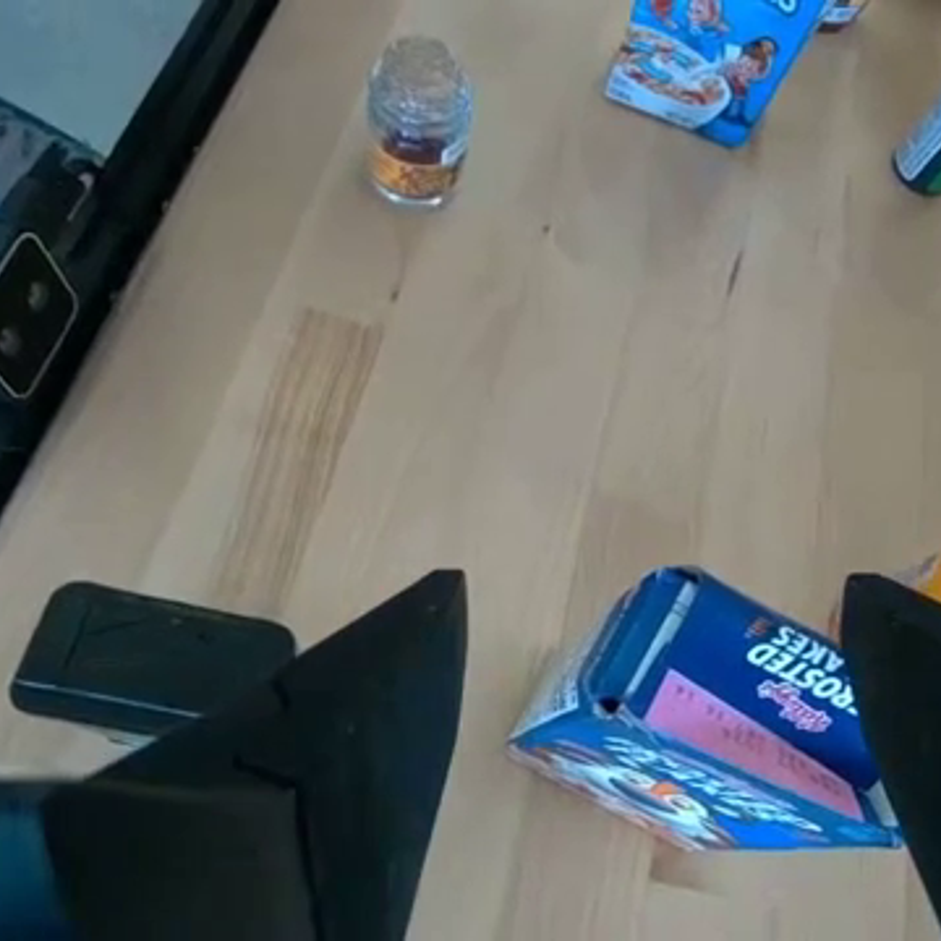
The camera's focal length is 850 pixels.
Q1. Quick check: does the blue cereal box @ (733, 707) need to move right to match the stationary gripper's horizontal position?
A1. no

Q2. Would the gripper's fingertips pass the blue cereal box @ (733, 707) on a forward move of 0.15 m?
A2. yes

